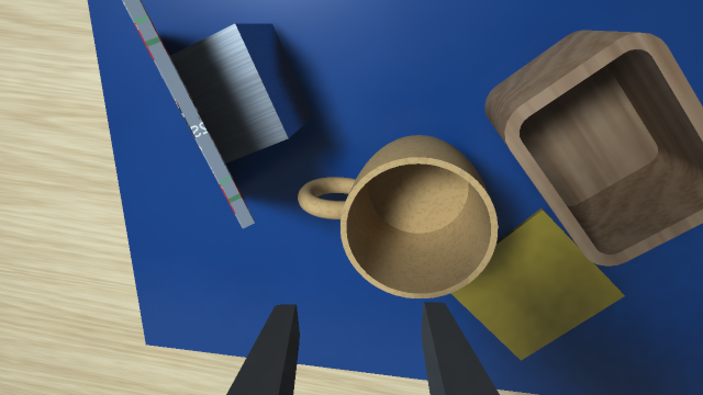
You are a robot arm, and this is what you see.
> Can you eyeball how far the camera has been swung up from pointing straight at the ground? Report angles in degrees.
23°
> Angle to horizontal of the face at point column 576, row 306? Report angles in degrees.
0°
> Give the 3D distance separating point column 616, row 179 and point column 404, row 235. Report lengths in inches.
5 in
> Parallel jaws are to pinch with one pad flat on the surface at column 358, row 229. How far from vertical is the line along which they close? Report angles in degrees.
88°
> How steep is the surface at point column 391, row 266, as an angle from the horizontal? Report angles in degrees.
88°
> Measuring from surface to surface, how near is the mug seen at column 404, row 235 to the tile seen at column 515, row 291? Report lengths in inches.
1 in
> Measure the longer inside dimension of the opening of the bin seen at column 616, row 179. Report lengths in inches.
3 in
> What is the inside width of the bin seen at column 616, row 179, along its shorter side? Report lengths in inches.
2 in
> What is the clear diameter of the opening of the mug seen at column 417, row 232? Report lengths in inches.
3 in
